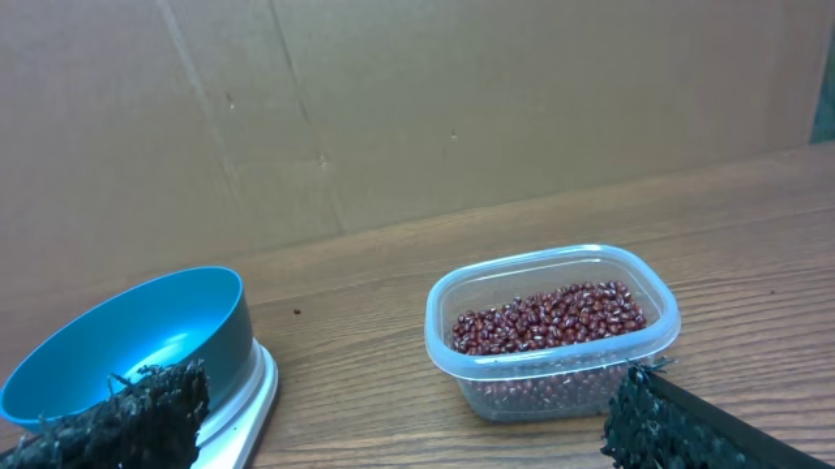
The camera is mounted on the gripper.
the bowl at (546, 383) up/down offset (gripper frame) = 117 mm down.
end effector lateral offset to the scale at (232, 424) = 136 mm to the left.
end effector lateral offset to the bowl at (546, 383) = 79 mm to the right.
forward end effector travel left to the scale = 153 mm.
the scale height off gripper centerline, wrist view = 189 mm down.
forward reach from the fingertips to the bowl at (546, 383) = 122 mm.
